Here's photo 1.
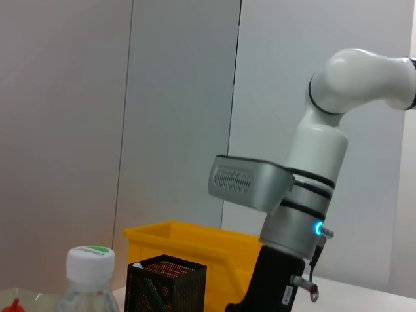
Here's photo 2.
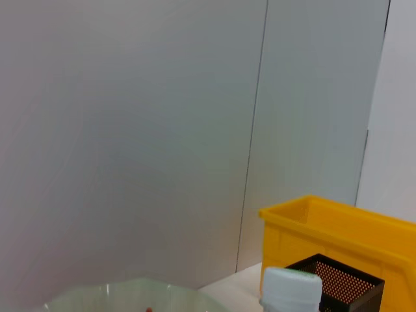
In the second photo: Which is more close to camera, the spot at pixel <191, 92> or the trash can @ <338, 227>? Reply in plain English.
It's the spot at pixel <191, 92>.
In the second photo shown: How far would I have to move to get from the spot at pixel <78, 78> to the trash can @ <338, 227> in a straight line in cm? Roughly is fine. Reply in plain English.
It's about 42 cm.
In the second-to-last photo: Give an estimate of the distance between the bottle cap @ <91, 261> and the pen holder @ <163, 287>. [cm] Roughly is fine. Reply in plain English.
Roughly 21 cm.
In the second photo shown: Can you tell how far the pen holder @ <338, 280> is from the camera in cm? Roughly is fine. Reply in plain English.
Around 40 cm.
